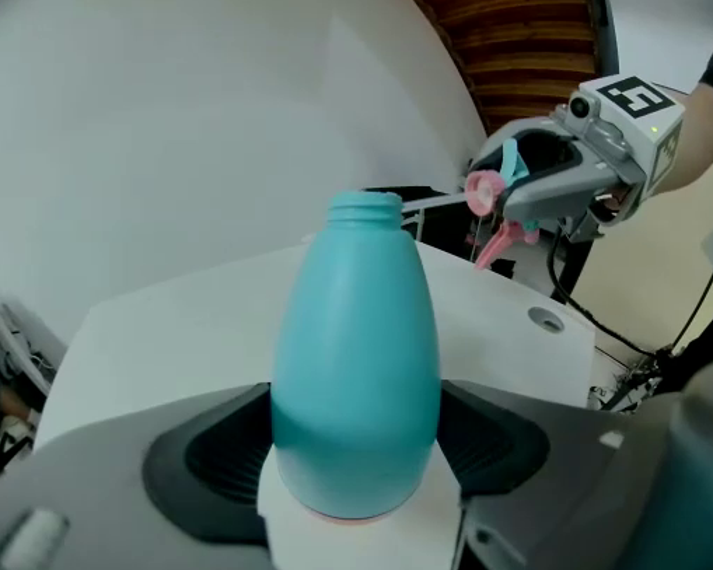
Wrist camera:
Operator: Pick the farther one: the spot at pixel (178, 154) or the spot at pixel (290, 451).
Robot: spot at pixel (178, 154)
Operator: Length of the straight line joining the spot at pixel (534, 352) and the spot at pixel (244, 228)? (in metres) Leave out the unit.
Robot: 1.205
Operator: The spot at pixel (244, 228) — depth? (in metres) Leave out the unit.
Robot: 1.013
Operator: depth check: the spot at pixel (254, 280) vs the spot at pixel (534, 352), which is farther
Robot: spot at pixel (254, 280)
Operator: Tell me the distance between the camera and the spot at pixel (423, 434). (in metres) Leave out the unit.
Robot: 0.062
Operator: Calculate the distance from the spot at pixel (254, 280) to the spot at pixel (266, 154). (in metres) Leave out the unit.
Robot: 0.888
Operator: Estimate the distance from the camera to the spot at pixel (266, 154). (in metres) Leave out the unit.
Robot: 0.915
